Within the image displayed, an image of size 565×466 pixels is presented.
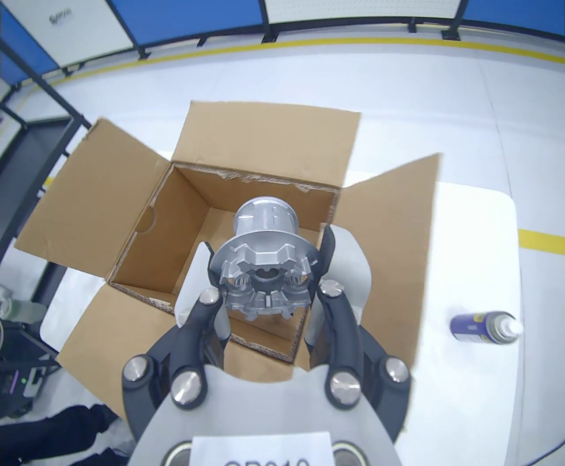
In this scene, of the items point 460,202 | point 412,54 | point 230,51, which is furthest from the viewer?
point 230,51

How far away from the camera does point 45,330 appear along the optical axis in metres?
0.490

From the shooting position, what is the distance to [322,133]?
0.313 meters

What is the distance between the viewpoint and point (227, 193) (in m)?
0.415

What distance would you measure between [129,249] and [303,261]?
33.8cm

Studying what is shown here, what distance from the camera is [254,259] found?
0.104 meters

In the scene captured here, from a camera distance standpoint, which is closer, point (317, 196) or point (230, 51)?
point (317, 196)

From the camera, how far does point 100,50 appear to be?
7.233 ft

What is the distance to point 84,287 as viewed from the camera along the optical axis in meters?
0.515

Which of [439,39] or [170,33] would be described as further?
[170,33]

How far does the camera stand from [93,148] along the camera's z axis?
0.304 metres

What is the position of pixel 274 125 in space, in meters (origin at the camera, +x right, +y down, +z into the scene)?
(0.000, -0.172, 0.335)

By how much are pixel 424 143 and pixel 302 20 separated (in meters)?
1.551

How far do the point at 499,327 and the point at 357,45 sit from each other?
2.232 m

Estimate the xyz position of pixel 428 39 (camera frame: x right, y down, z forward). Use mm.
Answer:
(1258, -1594, 1549)

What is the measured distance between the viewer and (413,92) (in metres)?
1.380

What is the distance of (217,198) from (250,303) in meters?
0.379

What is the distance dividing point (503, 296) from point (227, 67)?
2347 mm

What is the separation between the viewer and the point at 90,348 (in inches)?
10.58

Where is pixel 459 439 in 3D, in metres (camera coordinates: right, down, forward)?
(0.277, 0.304, 0.285)

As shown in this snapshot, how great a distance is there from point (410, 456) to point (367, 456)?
0.413 meters

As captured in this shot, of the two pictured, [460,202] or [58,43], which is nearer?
[460,202]

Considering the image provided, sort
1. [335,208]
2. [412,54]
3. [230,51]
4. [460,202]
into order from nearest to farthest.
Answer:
1. [335,208]
2. [460,202]
3. [412,54]
4. [230,51]
